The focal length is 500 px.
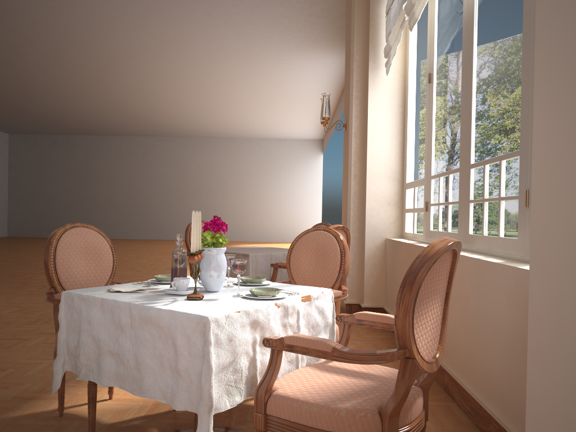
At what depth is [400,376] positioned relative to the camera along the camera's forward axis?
1429 mm

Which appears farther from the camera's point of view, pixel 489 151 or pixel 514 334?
pixel 489 151

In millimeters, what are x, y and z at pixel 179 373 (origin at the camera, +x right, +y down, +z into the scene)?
(-339, 473, 1561)

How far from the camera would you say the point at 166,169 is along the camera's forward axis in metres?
19.4

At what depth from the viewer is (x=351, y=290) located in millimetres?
4935

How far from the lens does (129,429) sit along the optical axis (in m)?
2.27

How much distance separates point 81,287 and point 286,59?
7945 millimetres

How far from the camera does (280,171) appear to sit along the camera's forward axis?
761 inches

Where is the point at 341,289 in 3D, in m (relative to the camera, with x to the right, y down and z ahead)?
(0.28, 0.36, 2.67)

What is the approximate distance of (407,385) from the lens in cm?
141

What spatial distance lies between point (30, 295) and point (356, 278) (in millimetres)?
3828

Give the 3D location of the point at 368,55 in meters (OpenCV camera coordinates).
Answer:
(0.77, -1.60, 4.78)

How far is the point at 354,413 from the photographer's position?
144 centimetres

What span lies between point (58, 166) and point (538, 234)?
2073 centimetres

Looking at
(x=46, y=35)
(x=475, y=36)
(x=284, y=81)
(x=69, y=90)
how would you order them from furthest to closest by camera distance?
(x=69, y=90)
(x=284, y=81)
(x=46, y=35)
(x=475, y=36)

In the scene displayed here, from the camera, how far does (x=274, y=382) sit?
1585mm

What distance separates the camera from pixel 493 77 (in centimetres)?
266

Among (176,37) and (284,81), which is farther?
(284,81)

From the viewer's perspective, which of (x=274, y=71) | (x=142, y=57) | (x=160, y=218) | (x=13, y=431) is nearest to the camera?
(x=13, y=431)

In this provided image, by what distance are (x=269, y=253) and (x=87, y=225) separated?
181 cm

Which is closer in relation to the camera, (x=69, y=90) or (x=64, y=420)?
(x=64, y=420)

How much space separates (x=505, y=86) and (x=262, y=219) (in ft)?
55.7

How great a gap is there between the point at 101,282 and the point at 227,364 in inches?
51.2
